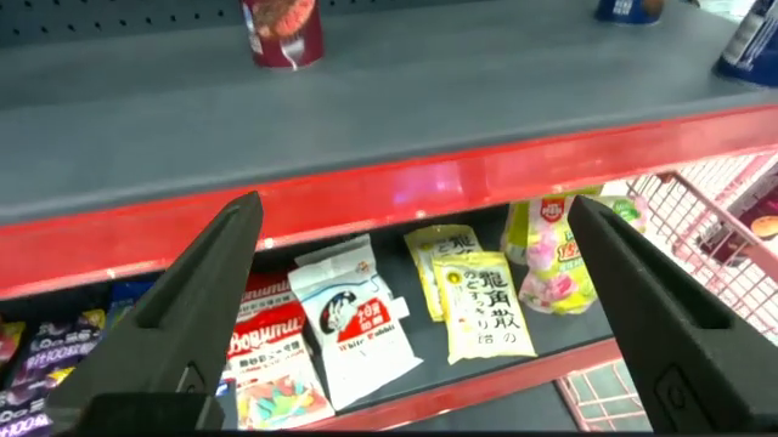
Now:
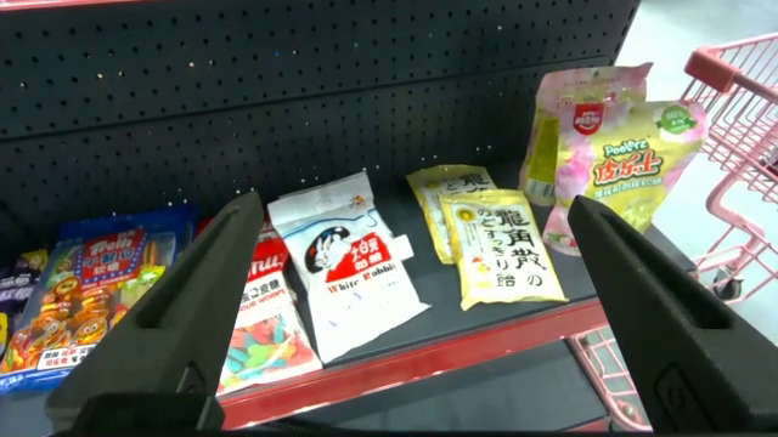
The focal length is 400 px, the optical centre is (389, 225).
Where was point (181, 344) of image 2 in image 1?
on the gripper
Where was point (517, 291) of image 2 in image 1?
[494, 348]
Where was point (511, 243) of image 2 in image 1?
[491, 304]
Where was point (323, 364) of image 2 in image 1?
[336, 411]
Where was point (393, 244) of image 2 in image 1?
[392, 306]
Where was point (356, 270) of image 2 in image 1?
[362, 330]
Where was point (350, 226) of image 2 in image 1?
[356, 290]
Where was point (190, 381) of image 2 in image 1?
on the gripper
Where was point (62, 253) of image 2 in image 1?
[117, 312]
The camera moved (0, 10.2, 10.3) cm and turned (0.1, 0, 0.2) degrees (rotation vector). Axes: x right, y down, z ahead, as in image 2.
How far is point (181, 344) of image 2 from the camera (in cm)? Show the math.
Match in image 1: it moves with the camera, so can't triangulate
Depth ≈ 7.6 cm
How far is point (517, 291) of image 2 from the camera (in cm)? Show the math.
Match in image 1: (494, 348)
Lens distortion: small
Corrected for the turn = (494, 348) rotated by (-0.1, 0, -0.2) degrees = (494, 348)
Parallax in y = 348 - 291 = 57 px
Pixels from centre = 348 - 225 = 123 px
Depth = (focal length × move down - pixels from centre × move ahead) / parallax = (400 × 10.2 - 123 × 10.3) / 57 = (4080 - 1266.9) / 57 = 2813.1 / 57 = 49.4 cm
